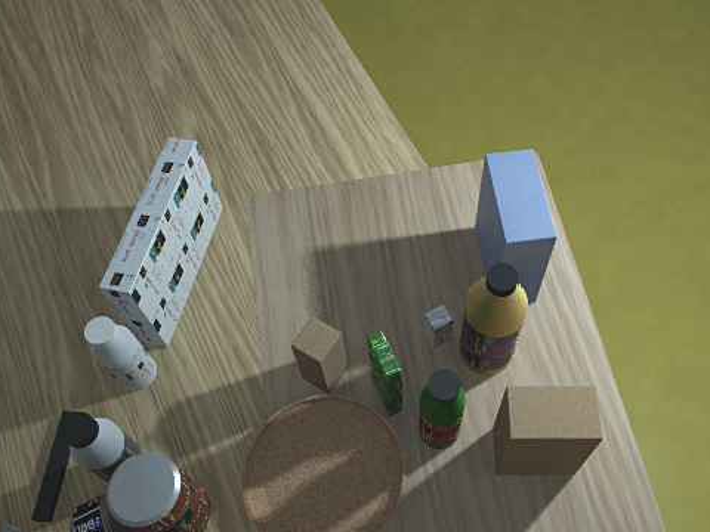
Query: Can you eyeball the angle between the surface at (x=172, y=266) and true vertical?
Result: 0°
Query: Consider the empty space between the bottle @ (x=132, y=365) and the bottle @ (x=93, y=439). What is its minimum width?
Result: 6 cm
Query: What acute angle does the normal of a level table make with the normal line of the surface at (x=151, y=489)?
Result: 0°
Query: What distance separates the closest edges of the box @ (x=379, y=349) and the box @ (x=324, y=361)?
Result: 3 cm
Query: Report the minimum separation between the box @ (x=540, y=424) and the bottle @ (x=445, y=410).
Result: 4 cm
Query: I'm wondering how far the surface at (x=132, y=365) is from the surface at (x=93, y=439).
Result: 12 cm
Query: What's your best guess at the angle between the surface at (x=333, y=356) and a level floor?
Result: 89°
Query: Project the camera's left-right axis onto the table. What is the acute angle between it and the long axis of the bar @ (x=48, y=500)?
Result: 85°
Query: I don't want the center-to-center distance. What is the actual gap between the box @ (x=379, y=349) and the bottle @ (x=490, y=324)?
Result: 9 cm
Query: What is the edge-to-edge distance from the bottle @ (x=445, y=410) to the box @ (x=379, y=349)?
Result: 2 cm
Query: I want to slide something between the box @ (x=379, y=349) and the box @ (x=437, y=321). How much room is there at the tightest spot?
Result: 6 cm
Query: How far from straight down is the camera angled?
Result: 29°
